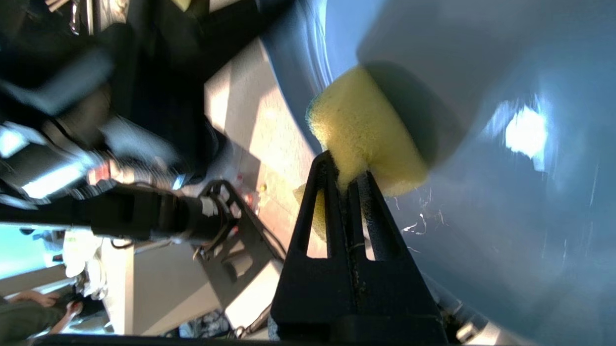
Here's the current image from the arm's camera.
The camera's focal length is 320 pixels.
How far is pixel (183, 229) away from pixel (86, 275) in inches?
61.1
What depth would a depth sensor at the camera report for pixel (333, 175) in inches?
4.7
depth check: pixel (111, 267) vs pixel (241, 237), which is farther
pixel (111, 267)
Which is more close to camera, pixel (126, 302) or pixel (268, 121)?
pixel (268, 121)
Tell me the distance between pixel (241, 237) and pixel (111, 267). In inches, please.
48.6
